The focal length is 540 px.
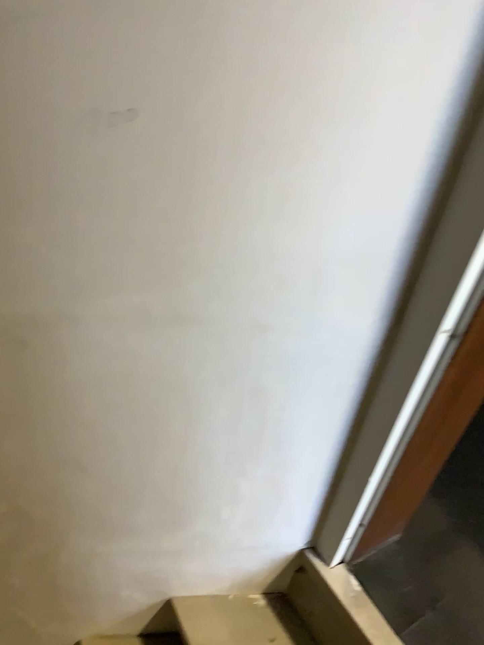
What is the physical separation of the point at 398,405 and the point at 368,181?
0.29 m

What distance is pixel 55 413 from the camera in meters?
0.63

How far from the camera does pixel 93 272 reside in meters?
0.51

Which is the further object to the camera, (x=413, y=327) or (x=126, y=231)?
(x=413, y=327)

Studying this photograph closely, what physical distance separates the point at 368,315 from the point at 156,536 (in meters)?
0.52

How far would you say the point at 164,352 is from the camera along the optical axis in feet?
1.92

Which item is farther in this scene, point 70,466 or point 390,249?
point 70,466

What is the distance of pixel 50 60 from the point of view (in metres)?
0.38

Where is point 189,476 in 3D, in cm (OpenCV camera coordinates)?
(-7, 22, 74)

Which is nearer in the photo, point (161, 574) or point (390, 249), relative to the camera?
point (390, 249)

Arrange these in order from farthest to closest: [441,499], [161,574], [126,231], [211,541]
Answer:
[441,499], [161,574], [211,541], [126,231]

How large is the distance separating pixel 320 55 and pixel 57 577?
0.89 m

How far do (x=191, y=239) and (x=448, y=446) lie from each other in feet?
1.52

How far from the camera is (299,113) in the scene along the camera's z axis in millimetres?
418

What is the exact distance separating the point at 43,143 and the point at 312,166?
0.71ft

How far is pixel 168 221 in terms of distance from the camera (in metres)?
0.48

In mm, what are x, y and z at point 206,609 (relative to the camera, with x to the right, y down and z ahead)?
(-62, 536, 979)

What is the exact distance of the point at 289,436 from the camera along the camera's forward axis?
695 mm

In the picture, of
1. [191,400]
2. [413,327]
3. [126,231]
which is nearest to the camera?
[126,231]

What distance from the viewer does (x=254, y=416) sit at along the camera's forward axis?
0.66 m

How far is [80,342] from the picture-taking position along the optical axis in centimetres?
57

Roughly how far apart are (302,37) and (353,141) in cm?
9

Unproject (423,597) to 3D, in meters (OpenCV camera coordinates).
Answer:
(0.29, 0.45, 0.85)
